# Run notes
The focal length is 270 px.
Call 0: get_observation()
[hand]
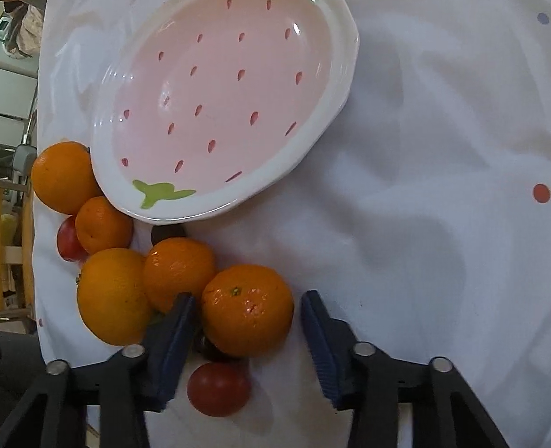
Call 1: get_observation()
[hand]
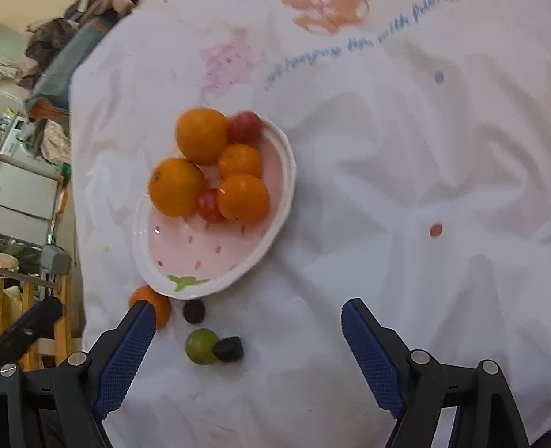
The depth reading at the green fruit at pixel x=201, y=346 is 19.9 centimetres.
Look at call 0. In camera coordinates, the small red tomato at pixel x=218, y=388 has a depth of 10.8 centimetres.
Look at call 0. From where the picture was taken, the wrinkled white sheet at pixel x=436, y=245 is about 9.6 centimetres away.
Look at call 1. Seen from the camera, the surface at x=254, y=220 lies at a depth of 22.3 centimetres.
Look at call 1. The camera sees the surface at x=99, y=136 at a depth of 40.3 centimetres.
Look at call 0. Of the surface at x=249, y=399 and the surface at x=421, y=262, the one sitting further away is the surface at x=249, y=399.
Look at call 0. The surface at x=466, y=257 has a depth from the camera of 8.9 centimetres.
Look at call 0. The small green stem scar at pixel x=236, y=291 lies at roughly 10.7 centimetres from the camera.
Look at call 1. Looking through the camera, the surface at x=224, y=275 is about 21.4 centimetres away.
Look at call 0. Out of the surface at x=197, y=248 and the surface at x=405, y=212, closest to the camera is the surface at x=405, y=212.
